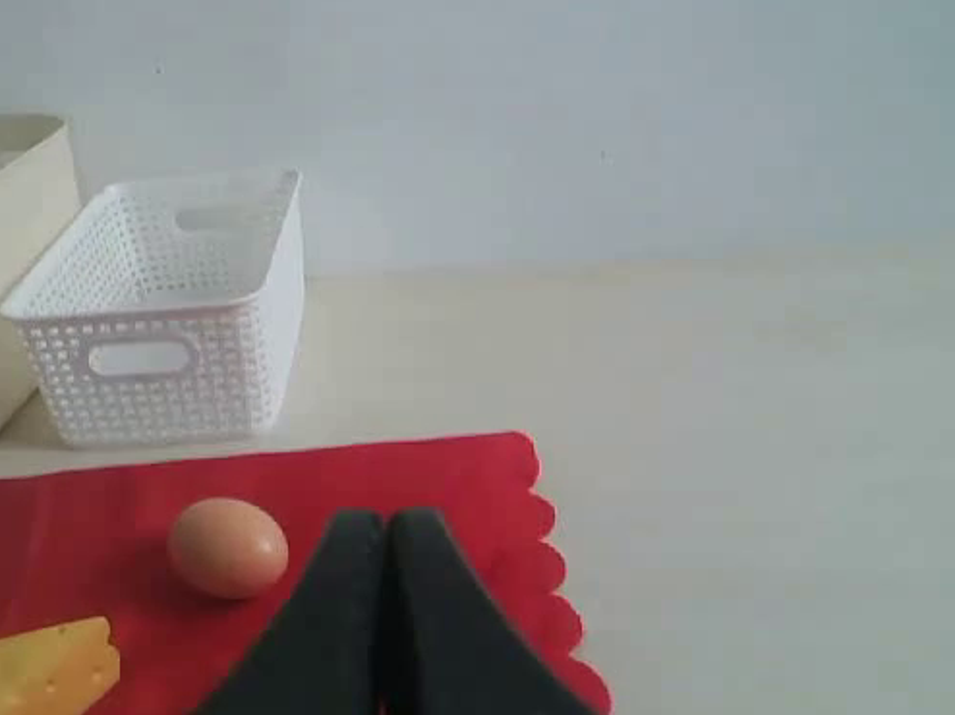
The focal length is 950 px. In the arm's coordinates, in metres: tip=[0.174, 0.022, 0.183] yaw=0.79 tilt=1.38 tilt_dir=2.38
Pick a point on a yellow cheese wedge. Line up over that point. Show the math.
Yellow cheese wedge: pixel (2, 698)
Where the gripper would land: below the image
Error right in the image ≈ -0.161 m
Error up in the image ≈ 0.144 m
Image right, in the arm's axes = (cos(yaw), sin(yaw)) = (cos(0.79), sin(0.79)) = (0.704, 0.710)
Image up, in the arm's axes = (-sin(yaw), cos(yaw)) = (-0.710, 0.704)
Move = error right × image right + error up × image up = -0.161 × (0.704, 0.710) + 0.144 × (-0.710, 0.704) = (-0.216, -0.013) m
New position = tip + move = (0.174, 0.022) + (-0.216, -0.013) = (-0.042, 0.009) m
Distance to move = √((-0.216)² + (-0.013)²) = 0.216 m
Lined up to begin with (within 0.02 m)? 0.216 ≥ 0.02, so no
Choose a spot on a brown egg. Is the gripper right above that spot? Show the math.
Brown egg: pixel (225, 545)
Where the gripper would land: below the image
Error right in the image ≈ -0.089 m
Error up in the image ≈ 0.213 m
Image right, in the arm's axes = (cos(yaw), sin(yaw)) = (cos(0.79), sin(0.79)) = (0.704, 0.710)
Image up, in the arm's axes = (-sin(yaw), cos(yaw)) = (-0.710, 0.704)
Move = error right × image right + error up × image up = -0.089 × (0.704, 0.710) + 0.213 × (-0.710, 0.704) = (-0.214, 0.087) m
New position = tip + move = (0.174, 0.022) + (-0.214, 0.087) = (-0.040, 0.109) m
Distance to move = √((-0.214)² + 0.087²) = 0.231 m
Lined up (within 0.02 m)? 0.231 ≥ 0.02, so no
